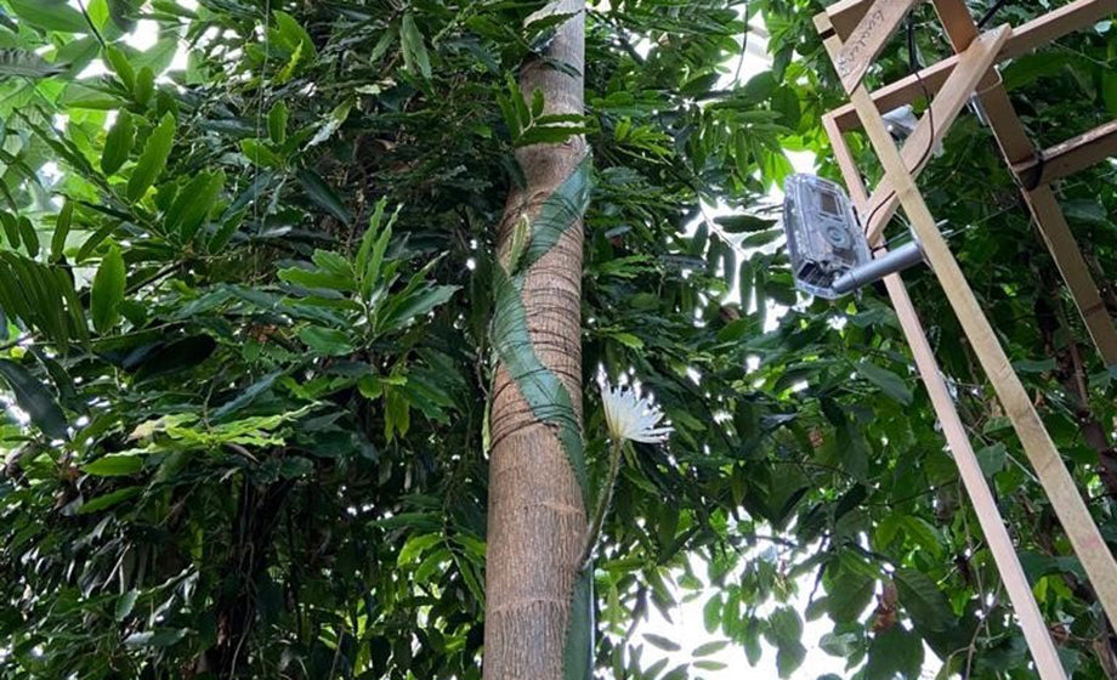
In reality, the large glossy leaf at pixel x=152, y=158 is 0.04 meters wide.
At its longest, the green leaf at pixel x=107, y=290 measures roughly 0.12 meters.
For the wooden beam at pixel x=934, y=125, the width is 0.04 meters.
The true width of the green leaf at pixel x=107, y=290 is 0.04 meters.
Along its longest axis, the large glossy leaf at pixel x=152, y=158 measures 0.13 meters.
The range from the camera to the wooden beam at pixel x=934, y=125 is 2.37 meters.
